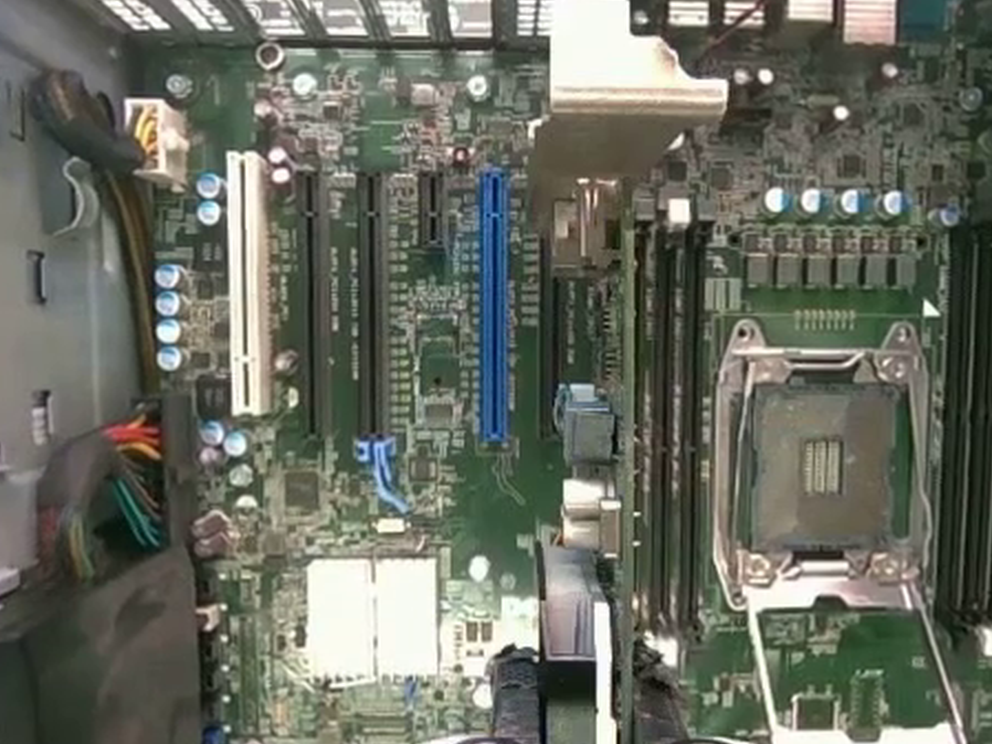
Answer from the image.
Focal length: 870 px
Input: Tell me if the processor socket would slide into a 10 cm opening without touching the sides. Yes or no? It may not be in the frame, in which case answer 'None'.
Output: Yes.
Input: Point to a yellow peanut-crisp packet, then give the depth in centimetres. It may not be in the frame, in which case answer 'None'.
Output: None
